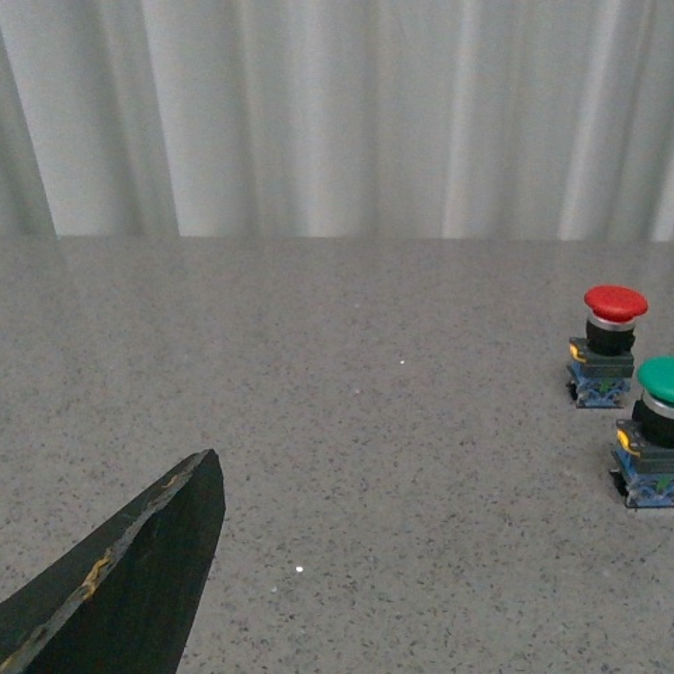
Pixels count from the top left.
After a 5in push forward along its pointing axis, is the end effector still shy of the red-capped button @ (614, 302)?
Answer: Yep.
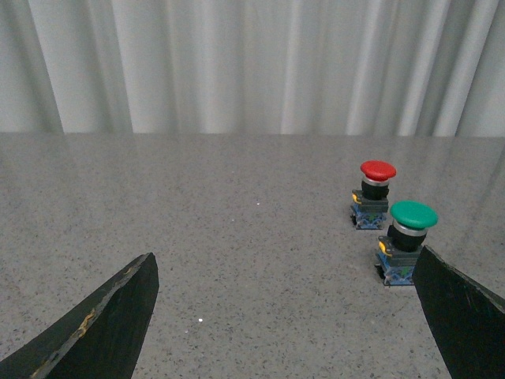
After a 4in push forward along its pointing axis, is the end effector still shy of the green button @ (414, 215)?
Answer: Yep.
